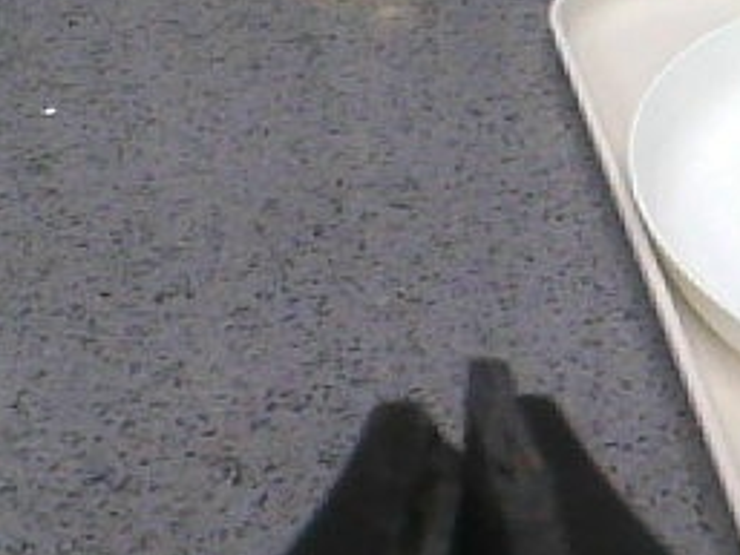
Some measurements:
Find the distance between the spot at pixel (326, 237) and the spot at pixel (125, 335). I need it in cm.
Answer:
Looks like 5.8 cm.
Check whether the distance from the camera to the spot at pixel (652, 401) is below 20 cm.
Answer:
Nope
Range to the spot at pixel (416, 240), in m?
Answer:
0.364 m.
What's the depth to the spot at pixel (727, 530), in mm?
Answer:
282 mm from the camera.
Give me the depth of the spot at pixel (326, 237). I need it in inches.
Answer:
I'd say 14.4 in.
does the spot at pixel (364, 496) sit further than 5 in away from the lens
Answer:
Nope
